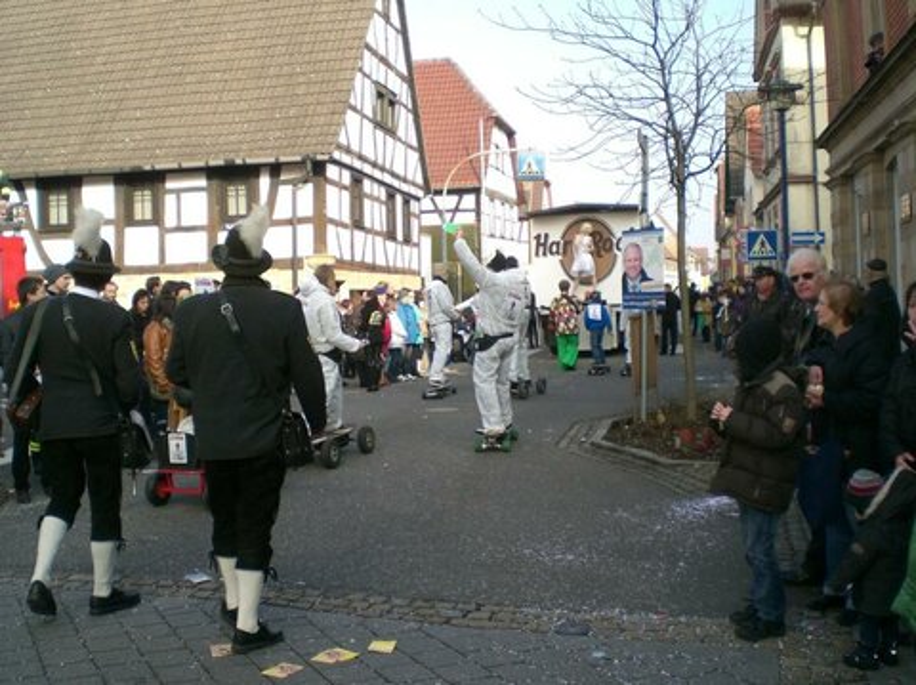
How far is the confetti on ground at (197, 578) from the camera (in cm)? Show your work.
Endpoints: (183, 579), (212, 574)
Physical size ≈ 17.8 cm
Size in the image = √((212 − 183)² + (579 − 574)²) = 29 px
Focal length ≈ 1020 px
Depth = focal length × physical size / size in the image = 1020 × 17.8 / 29 = 626.1 cm
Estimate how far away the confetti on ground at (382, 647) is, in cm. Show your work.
Endpoints: (367, 646), (396, 647)
Physical size ≈ 13.6 cm
Size in the image = √((396 − 367)² + (647 − 646)²) = 29 px
Depth = focal length × physical size / size in the image = 1020 × 13.6 / 29 = 478.3 cm
